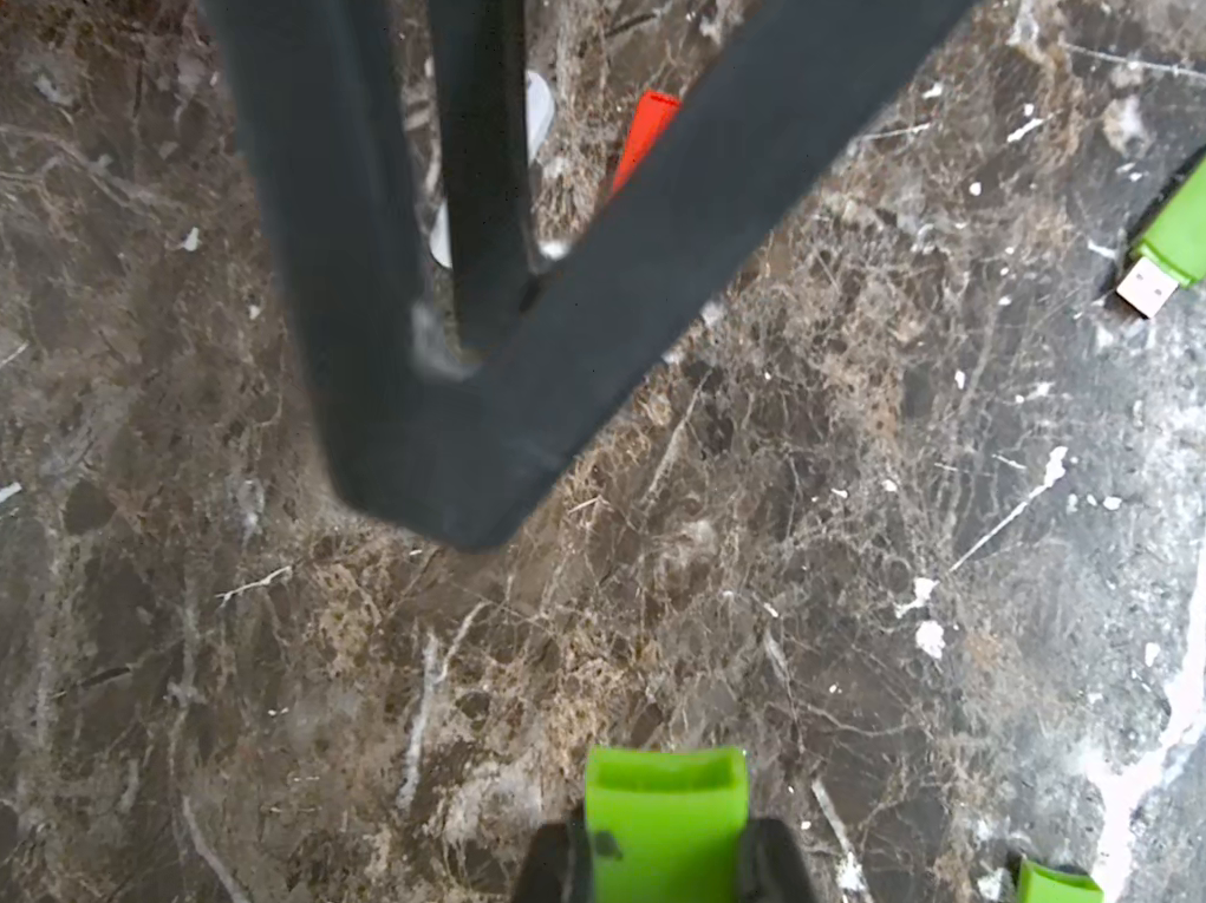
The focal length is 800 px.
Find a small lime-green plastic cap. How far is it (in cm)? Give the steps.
Position in the image: (665, 804)
Endpoints: (590, 836), (740, 836)
Apparent size = 740 - 590 = 150 px
Real size ≈ 1.7 cm
Distance from the camera = focal length · real size / apparent size = 800 · 1.7 / 150 = 9.1 cm
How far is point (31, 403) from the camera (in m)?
0.257
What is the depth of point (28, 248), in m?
0.261
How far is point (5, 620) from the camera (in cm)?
25.3
